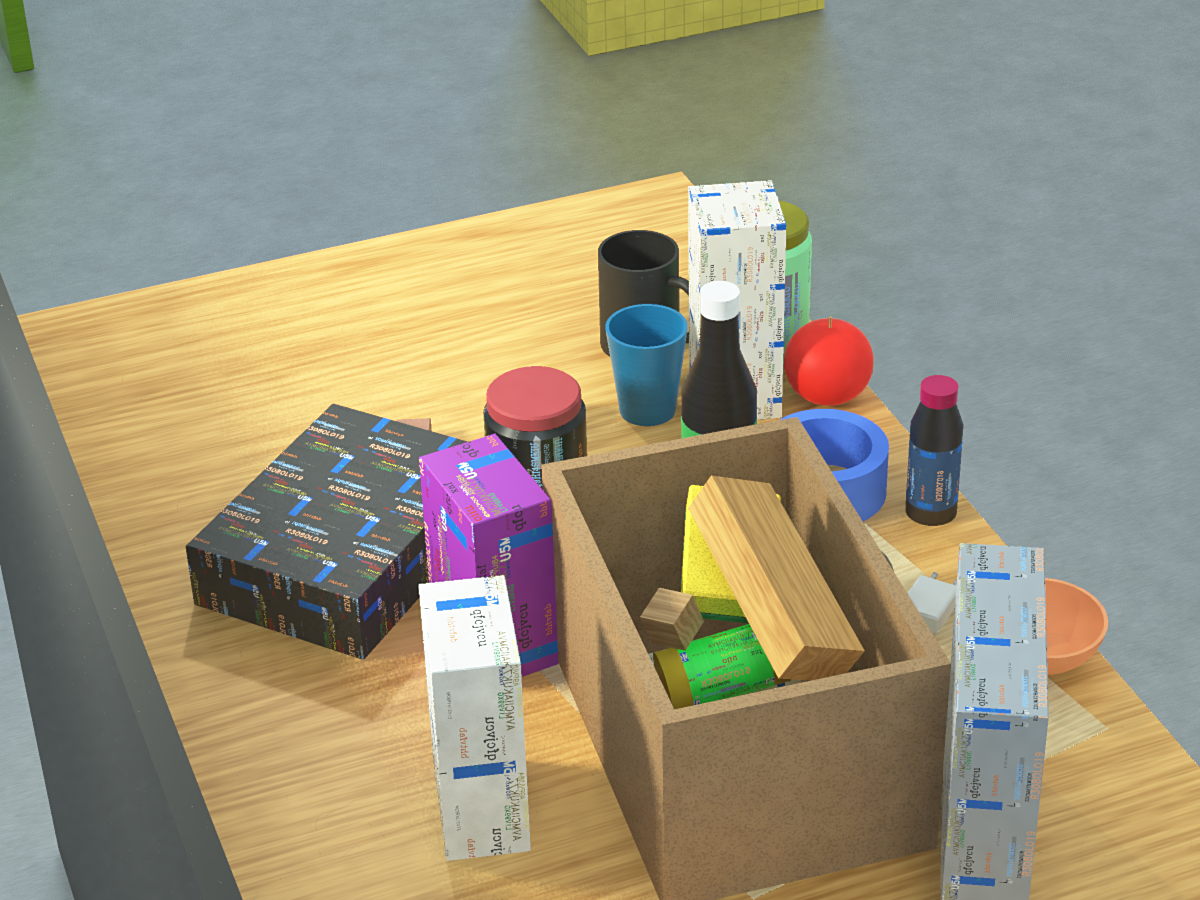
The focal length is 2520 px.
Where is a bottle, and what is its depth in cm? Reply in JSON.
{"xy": [934, 453], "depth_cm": 202.5}
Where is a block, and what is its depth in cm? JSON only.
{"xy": [775, 579], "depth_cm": 172.5}
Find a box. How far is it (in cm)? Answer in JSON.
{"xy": [476, 717], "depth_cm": 169.4}
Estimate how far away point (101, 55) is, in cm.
431.0
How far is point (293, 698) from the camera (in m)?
1.912
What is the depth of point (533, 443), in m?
2.051
